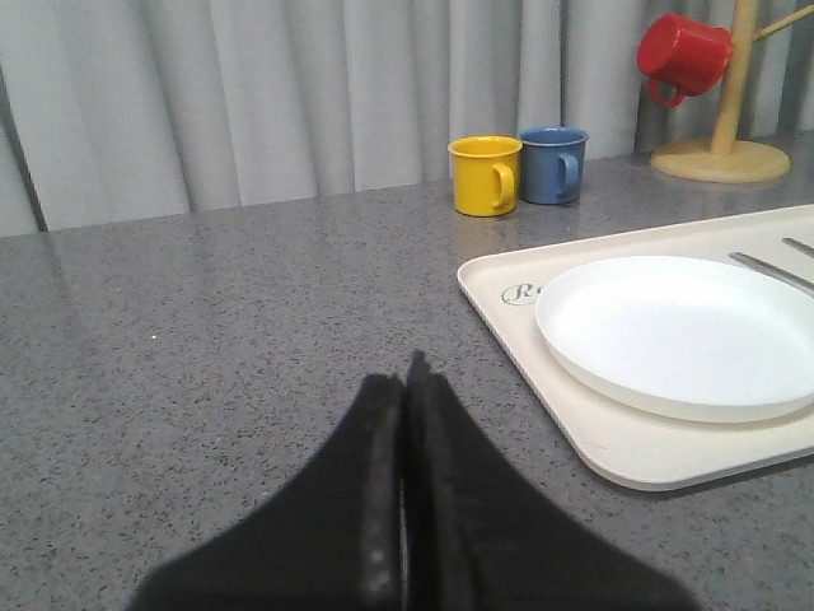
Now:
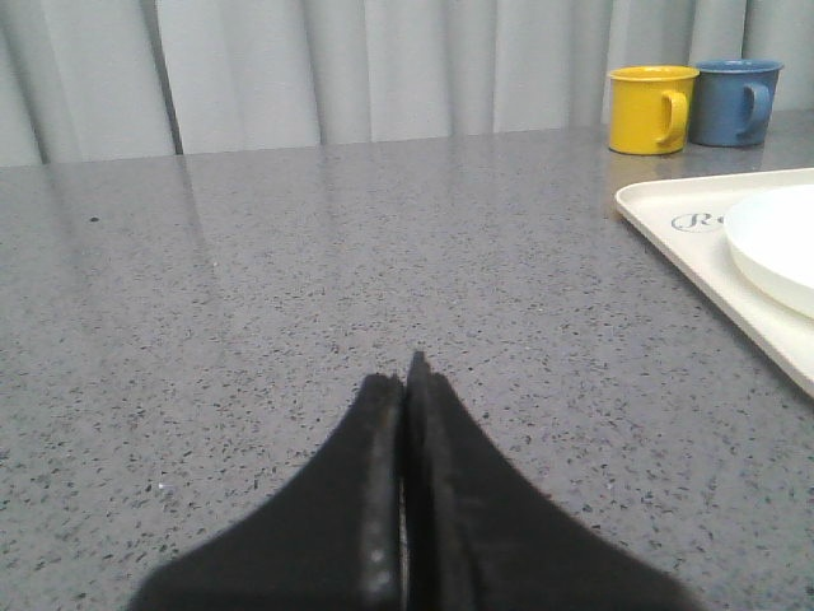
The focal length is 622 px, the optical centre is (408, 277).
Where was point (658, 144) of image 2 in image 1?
[494, 208]
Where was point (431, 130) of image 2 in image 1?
[298, 189]
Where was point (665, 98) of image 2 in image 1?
[495, 171]
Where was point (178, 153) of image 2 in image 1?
[40, 226]
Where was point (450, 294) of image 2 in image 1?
[323, 388]
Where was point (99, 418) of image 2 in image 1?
[17, 558]
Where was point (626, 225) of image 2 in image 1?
[466, 301]
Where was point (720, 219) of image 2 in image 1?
[538, 291]
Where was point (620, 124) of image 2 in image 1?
[462, 190]
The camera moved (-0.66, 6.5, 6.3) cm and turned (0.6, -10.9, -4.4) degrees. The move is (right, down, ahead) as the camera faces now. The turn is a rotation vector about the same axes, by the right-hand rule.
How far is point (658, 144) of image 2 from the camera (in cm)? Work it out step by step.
Same point in image 1: (494, 208)
Lens distortion: small
Corrected for the turn = (494, 208) rotated by (-0.6, 10.9, 4.4) degrees = (624, 223)
Parallax in y = 223 − 144 = 79 px
Pixels from centre = 223 − 277 = -54 px
Depth = (focal length × move down − pixels from centre × move ahead) / parallax = (622 × 6.5 − (-54) × 6.3) / 79 = (4043 − (-340.2)) / 79 = 4383.2 / 79 = 55.5 cm
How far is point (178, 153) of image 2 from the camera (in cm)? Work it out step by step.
Same point in image 1: (40, 226)
Lens distortion: small
Corrected for the turn = (40, 226) rotated by (-0.6, 10.9, 4.4) degrees = (189, 215)
Parallax in y = 215 − 153 = 62 px
Pixels from centre = 215 − 277 = -62 px
Depth = (focal length × move down − pixels from centre × move ahead) / parallax = (622 × 6.5 − (-62) × 6.3) / 62 = (4043 − (-390.6)) / 62 = 4433.6 / 62 = 71.5 cm
